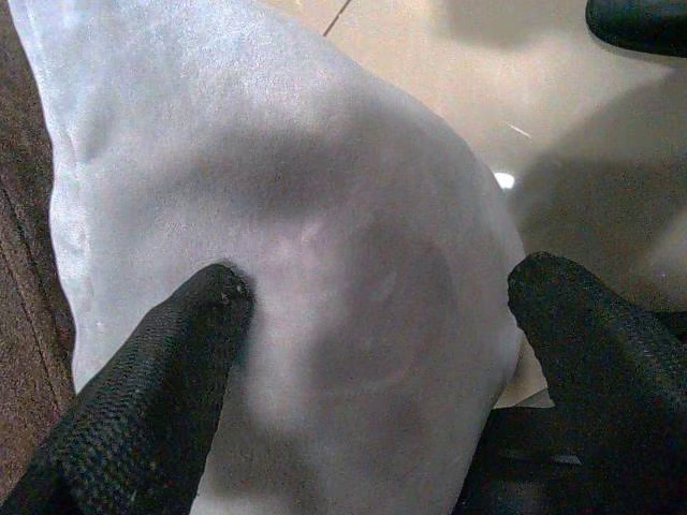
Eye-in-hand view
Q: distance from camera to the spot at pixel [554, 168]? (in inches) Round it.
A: 18 in
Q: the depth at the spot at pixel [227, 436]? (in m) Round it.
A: 0.10 m
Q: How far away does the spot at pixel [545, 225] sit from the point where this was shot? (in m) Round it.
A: 0.48 m
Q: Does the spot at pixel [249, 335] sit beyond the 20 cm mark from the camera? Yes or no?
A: No
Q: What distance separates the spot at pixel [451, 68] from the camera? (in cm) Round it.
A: 47 cm
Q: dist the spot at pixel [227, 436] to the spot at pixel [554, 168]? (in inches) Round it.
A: 18 in
